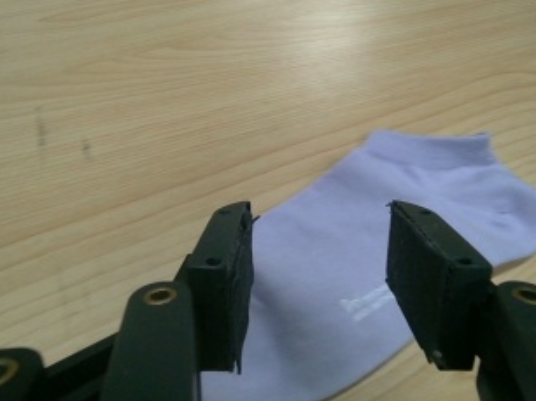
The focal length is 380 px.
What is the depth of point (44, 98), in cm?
21.0
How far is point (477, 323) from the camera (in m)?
0.07
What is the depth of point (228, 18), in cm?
25.7
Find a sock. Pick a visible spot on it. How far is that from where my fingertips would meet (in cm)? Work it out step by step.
Where the fingertips would meet: at (316, 217), depth ≈ 11.2 cm
Sock: at (326, 326), depth ≈ 14.8 cm
Ahead = object depth - fingertip depth = 14.8 - 11.2 = 3.6 cm
Right of the fingertips ≈ 0.7 cm
Down from the fingertips ≈ 4.3 cm
Straight-line distance = √(ahead² + right² + down²) = √(3.6² + 0.7² + 4.3²) = 5.7 cm
